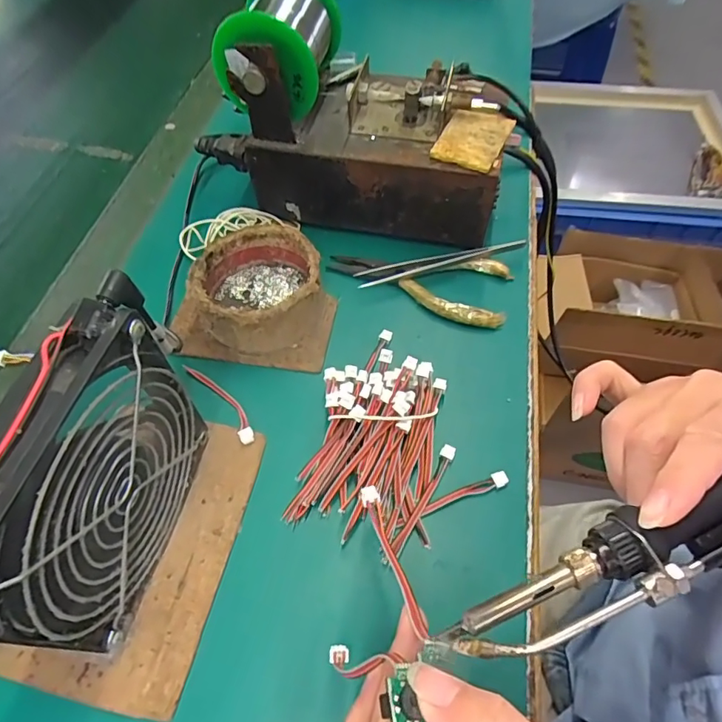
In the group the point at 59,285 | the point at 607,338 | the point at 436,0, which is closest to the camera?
the point at 59,285

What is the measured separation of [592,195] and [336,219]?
0.766 metres

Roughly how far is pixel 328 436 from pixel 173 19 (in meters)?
0.599

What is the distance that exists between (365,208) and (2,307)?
11.00 inches

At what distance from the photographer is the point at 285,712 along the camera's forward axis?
23.4cm

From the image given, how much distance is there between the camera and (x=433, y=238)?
0.379 m

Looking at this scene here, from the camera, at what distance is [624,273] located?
94.6cm

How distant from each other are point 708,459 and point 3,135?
611 millimetres

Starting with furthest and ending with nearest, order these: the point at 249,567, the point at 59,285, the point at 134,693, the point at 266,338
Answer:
the point at 59,285 > the point at 266,338 > the point at 249,567 > the point at 134,693

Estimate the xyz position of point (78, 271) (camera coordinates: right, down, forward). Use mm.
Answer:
(-214, -68, 376)

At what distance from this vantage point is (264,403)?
1.050 ft

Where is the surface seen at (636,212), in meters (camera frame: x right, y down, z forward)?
(0.543, -0.292, 0.976)

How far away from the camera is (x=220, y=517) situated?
272 mm

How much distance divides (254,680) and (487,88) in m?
0.410

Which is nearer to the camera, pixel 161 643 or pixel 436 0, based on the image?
pixel 161 643

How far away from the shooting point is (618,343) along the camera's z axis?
805mm

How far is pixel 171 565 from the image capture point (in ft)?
0.850

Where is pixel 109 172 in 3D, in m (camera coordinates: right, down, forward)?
(-0.227, -0.170, 0.448)

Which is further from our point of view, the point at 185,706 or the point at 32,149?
the point at 32,149

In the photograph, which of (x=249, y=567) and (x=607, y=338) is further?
(x=607, y=338)

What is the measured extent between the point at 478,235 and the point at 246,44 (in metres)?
0.197

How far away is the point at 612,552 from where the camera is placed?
0.579 feet

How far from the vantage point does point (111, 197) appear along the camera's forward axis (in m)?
0.428
